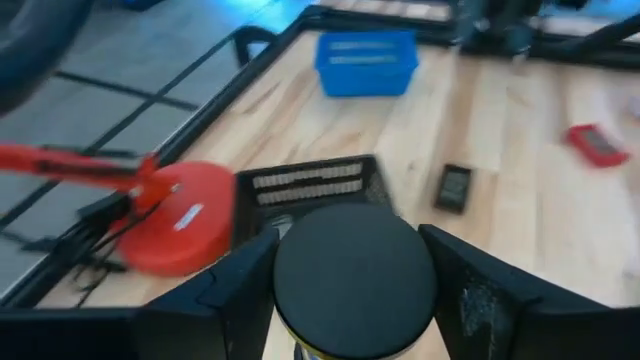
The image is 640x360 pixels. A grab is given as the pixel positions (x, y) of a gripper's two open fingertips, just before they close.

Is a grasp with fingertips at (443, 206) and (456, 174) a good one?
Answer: No

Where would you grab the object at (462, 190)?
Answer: [[429, 184], [476, 197]]

